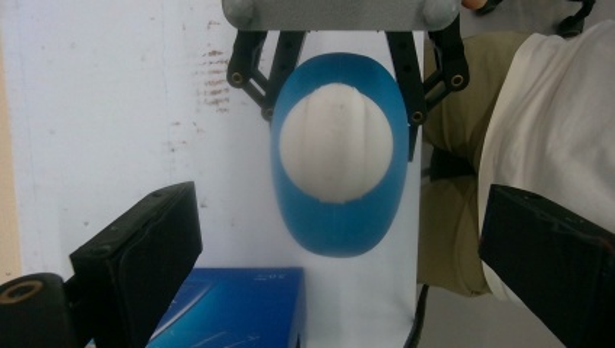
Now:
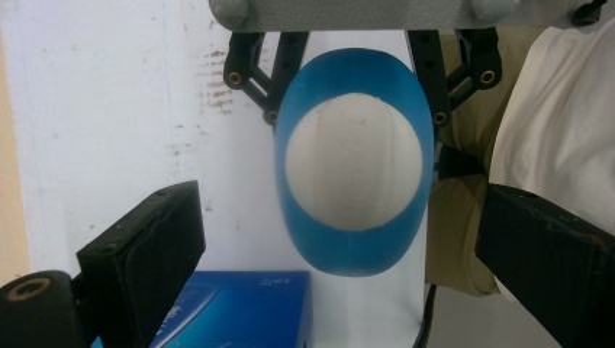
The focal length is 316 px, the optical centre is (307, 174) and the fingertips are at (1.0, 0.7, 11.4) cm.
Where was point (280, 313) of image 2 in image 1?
[274, 306]
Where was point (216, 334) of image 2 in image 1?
[210, 324]
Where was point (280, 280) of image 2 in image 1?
[274, 276]
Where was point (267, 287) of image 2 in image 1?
[261, 282]
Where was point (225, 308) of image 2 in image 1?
[219, 301]
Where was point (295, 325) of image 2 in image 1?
[289, 316]
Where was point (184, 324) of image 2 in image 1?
[179, 315]
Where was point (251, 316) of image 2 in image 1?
[245, 308]
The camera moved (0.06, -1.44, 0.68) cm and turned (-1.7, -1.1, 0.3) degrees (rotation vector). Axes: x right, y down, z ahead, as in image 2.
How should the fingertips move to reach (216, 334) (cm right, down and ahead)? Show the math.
Match in image 1: (210, 324)
Lens distortion: small
With the camera's turn undone = (210, 324) rotated by (1.7, 1.1, -0.3) degrees = (219, 312)
Shift in y = 312 - 334 = -22 px
Pixels from centre = 312 - 174 = 138 px
Depth = (focal length * move down - pixels from centre * move ahead) / shift = (316 * (-1.44) - 138 * 0.68) / (-22) = (-455.04 - 93.84) / (-22) = -548.88 / (-22) = 24.9 cm
Right of the camera ≈ -7.3 cm
Down from the camera ≈ 12.7 cm
Offset = (right, down, depth) - fingertips = (-7.3, 12.7, 24.9) - (1.0, 0.7, 11.4) = (-8.3, 12.0, 13.5) cm
Is that point where the fingertips would close? no
